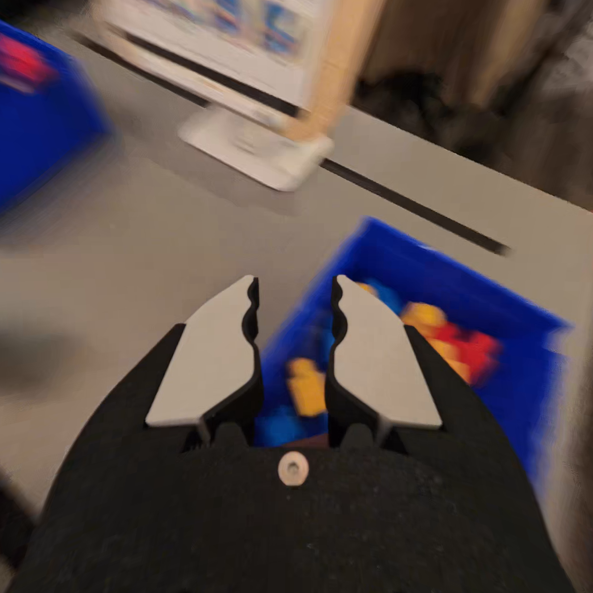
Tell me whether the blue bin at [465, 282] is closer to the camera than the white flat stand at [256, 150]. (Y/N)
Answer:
Y
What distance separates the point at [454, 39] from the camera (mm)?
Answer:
Approximately 1056 mm.
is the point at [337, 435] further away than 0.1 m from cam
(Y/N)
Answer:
Y
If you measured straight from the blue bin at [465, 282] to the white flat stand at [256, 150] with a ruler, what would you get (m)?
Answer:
They're about 0.388 m apart.
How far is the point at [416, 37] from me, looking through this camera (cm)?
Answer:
I'd say 110.3 cm.
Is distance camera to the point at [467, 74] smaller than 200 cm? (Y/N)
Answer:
Y
